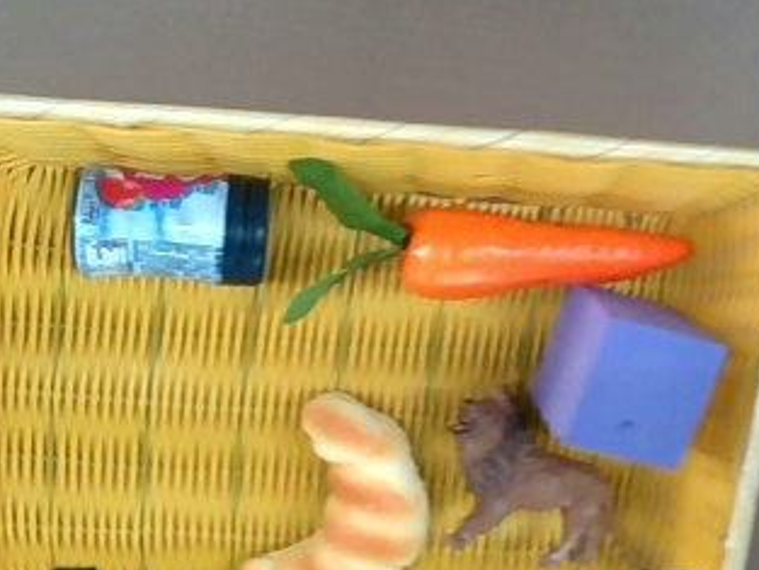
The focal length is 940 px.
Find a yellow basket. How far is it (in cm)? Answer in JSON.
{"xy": [323, 124], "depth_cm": 36.9}
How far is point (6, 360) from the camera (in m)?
0.435
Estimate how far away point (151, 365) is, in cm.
44.7
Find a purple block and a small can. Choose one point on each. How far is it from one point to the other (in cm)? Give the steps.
Purple block: pixel (629, 379), depth ≈ 41.3 cm
Small can: pixel (170, 226), depth ≈ 38.5 cm
Difference in the image plane ≈ 20.4 cm
Depth difference = 41.3 - 38.5 = 2.8 cm
Total distance = √(difference in the image plane² + depth difference²) = √(20.4² + 2.8²) = 20.6 cm
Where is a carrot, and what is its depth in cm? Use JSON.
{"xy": [529, 255], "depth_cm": 42.6}
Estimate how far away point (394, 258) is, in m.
0.447
